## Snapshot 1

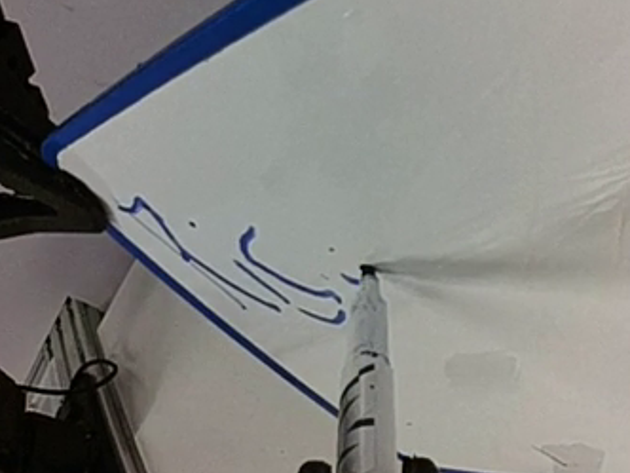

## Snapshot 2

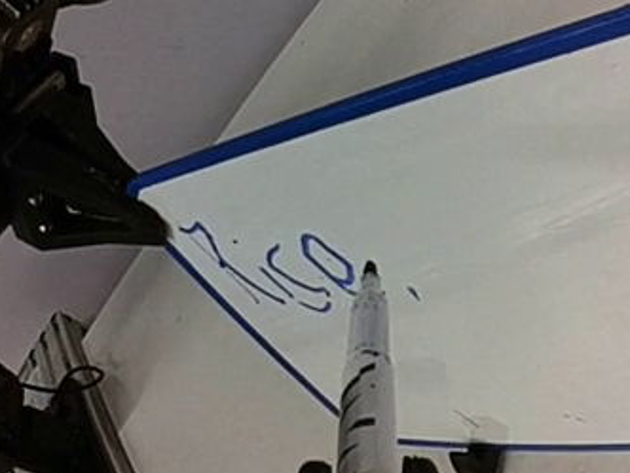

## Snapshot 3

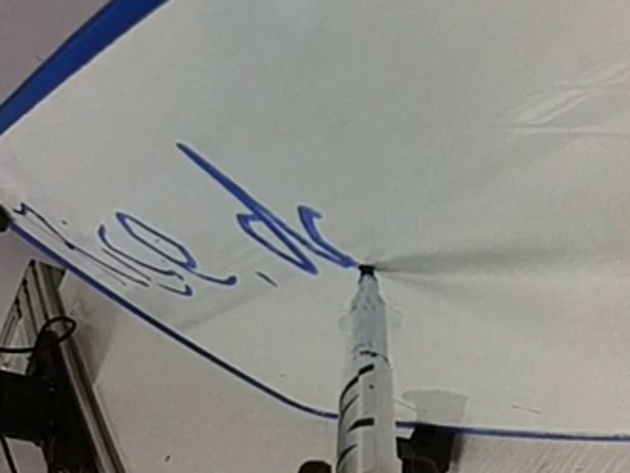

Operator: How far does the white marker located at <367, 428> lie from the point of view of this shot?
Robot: Close to 0.107 m.
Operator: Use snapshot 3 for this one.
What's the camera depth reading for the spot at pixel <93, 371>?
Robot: It's 0.586 m away.
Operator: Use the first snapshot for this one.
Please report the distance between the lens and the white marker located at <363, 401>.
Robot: 0.114 m.
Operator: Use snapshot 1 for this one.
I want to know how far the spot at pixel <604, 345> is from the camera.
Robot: Roughly 0.142 m from the viewpoint.
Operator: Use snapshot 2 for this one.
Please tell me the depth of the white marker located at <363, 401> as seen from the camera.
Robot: Looks like 0.114 m.
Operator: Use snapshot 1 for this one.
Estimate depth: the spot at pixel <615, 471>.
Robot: 0.204 m from the camera.
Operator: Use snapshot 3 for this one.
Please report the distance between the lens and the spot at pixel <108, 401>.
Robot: Approximately 0.548 m.
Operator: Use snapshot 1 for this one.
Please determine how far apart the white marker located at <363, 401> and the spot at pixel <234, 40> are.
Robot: About 0.068 m.
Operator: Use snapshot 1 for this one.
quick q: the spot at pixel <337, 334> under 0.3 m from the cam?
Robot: Yes.
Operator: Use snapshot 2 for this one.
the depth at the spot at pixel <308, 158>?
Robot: Depth: 0.215 m.
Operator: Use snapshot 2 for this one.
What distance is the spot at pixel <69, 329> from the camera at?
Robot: Roughly 0.748 m from the viewpoint.
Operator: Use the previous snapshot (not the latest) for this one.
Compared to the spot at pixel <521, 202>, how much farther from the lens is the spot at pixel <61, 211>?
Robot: Something like 0.116 m.
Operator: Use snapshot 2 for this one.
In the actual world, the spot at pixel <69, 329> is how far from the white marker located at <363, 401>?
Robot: I'd say 0.708 m.
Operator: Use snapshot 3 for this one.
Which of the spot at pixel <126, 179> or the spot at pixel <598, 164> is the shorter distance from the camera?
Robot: The spot at pixel <598, 164> is in front.
